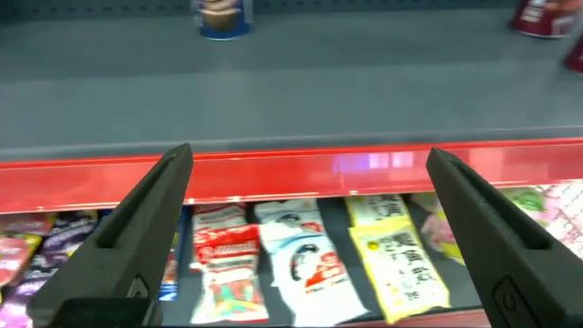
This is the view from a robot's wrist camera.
Identify the one closer to the camera: the surface at (367,282) or the surface at (358,210). Reply in plain English.

The surface at (367,282) is the nearer one.

i need the depth for the surface at (260,112)
[cm] Reply in plain English.

Estimated at 25.2 cm.

So how far away from us is the surface at (395,222) in this picture? [cm] Reply in plain English.

61.8 cm, roughly.

What's the as-the-crow-flies distance from the surface at (260,112) to the surface at (395,222)? [cm] Reply in plain English.

My estimate is 46.4 cm.

how far apart the surface at (304,204) and the surface at (149,150)
[cm] Reply in plain English.

That's roughly 46.0 cm.

